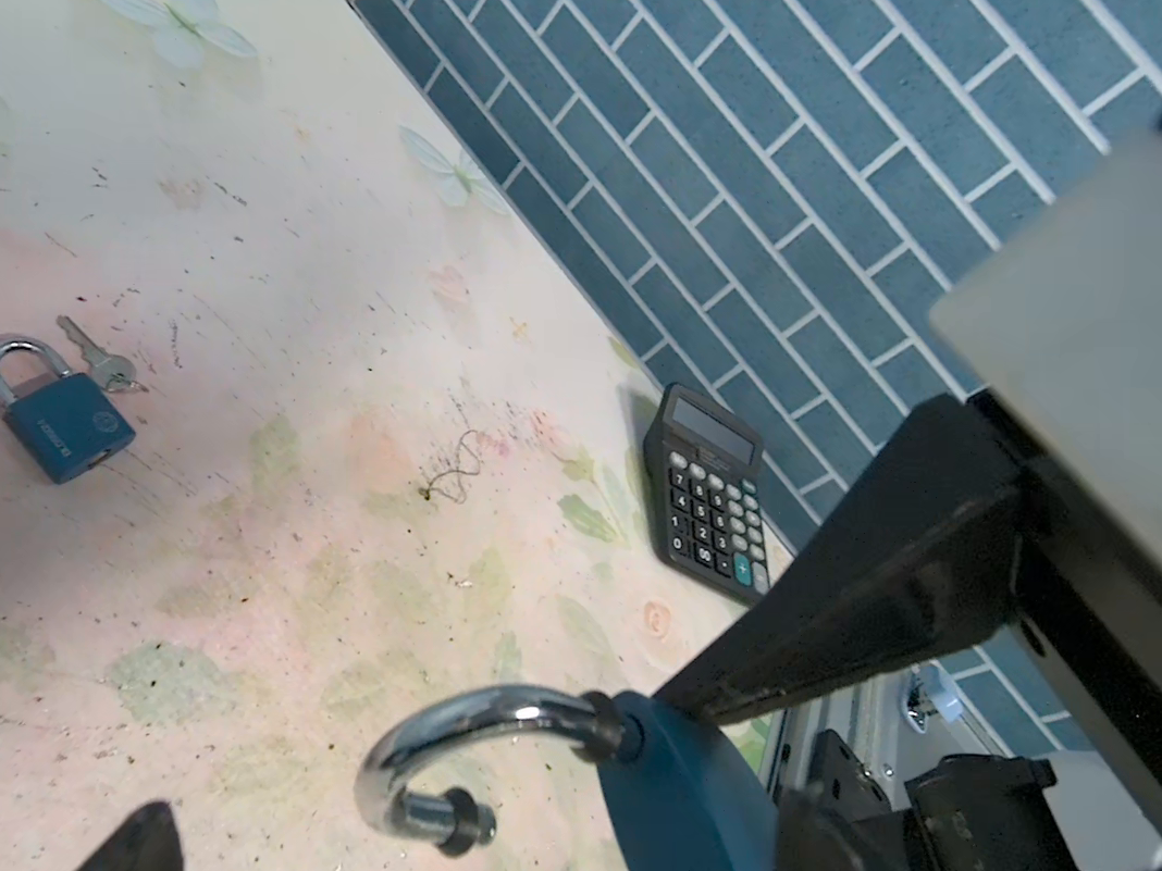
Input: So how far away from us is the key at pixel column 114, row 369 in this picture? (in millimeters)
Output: 345mm
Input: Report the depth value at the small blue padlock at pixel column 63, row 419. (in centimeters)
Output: 31cm
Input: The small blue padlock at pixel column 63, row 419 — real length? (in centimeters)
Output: 7cm
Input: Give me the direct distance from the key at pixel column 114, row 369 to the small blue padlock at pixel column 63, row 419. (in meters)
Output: 0.04m
